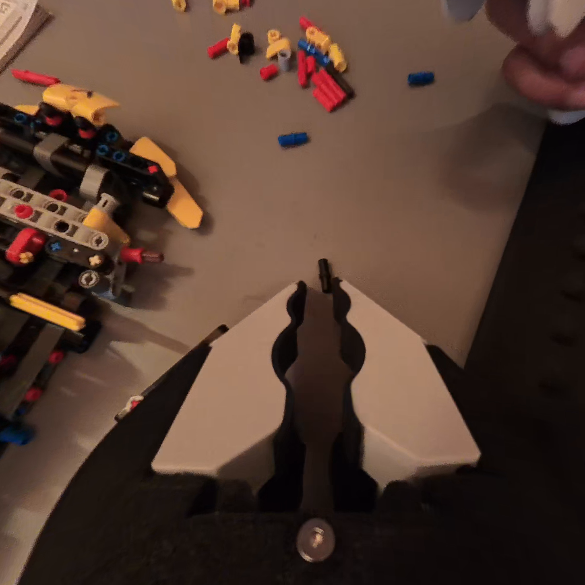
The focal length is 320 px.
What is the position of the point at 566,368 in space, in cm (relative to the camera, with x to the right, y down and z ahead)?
(11.1, 3.1, 11.9)

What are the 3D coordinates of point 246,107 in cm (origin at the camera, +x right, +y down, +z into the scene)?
(-2.4, -10.3, 19.5)

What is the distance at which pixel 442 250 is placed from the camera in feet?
0.526

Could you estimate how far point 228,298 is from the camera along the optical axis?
0.157m

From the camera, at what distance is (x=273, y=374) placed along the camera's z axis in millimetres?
85

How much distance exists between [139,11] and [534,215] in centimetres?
25.9

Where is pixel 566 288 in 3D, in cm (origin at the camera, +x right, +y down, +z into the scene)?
(12.1, -0.2, 13.1)

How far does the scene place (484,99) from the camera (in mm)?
192

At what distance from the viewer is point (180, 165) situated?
18.3cm

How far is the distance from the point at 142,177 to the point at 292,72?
11.3 centimetres

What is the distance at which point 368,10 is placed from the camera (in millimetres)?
219

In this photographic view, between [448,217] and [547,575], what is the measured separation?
0.509 ft

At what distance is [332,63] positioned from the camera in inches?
7.79

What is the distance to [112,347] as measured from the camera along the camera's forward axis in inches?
5.94

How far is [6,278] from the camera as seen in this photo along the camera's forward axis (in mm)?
142

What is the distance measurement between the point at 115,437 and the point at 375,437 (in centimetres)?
5.5

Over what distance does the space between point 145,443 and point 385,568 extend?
52 millimetres

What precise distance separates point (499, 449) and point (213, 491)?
2.27 inches
